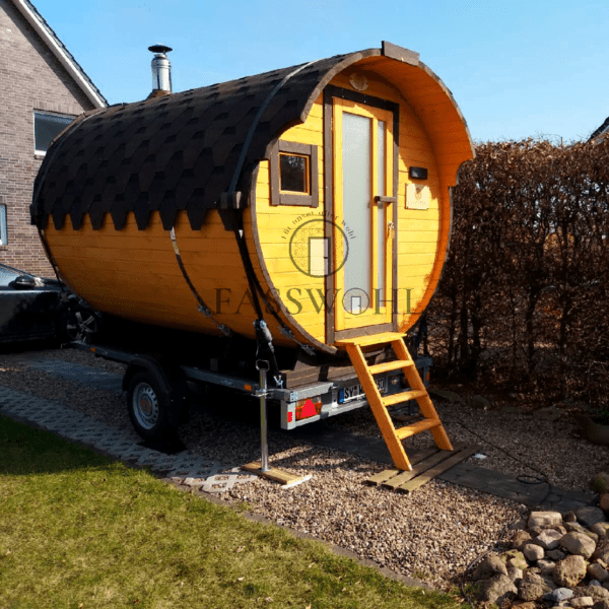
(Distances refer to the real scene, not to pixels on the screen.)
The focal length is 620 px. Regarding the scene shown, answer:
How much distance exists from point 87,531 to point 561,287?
5.58 m

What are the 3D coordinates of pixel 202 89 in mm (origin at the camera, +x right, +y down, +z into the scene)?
(-1079, -2270, 6609)

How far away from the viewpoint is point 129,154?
632cm

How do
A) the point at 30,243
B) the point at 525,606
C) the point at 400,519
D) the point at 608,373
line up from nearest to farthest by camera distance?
the point at 525,606
the point at 400,519
the point at 608,373
the point at 30,243

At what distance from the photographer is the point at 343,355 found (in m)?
5.86

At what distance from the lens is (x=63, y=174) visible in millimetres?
7188

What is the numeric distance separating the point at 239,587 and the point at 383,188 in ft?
13.1

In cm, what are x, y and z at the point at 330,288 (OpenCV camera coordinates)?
(23, -14, 564)

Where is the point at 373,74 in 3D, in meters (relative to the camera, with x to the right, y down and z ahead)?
(0.66, -2.21, 6.01)

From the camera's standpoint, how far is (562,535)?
13.6 ft

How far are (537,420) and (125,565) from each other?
492cm

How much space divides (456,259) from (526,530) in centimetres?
421

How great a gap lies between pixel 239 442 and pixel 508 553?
3168mm

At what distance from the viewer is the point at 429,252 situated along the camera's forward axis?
703cm

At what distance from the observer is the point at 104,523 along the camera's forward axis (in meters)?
4.60

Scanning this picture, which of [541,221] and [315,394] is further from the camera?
[541,221]

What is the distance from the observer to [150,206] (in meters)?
5.72

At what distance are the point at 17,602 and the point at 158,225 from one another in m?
3.24

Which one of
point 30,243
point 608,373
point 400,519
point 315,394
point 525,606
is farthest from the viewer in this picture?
point 30,243

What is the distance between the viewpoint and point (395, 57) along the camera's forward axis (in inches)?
216

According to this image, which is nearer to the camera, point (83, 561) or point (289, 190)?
point (83, 561)

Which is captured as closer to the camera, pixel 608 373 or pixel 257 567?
pixel 257 567

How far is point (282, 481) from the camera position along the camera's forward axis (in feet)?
17.3
